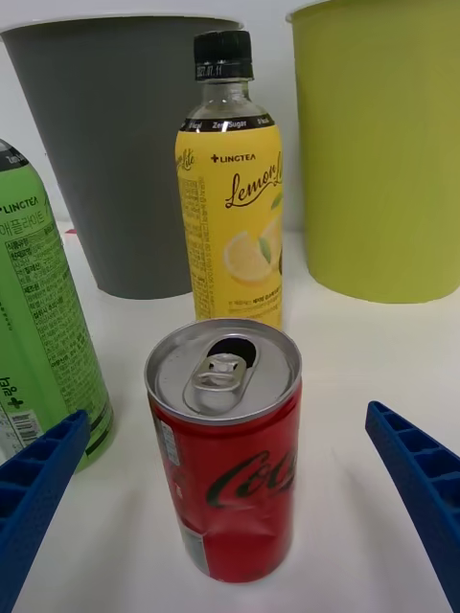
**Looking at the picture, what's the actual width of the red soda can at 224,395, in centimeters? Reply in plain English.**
Probably around 4.6 centimeters.

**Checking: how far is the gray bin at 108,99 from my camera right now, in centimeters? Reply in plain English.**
Approximately 27.6 centimeters.

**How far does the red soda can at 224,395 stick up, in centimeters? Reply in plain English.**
I'd say 10.5 centimeters.

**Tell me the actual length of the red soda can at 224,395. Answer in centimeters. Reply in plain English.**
Maybe 11.0 centimeters.

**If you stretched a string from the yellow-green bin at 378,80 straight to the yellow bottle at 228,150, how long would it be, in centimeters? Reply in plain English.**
About 14.1 centimeters.

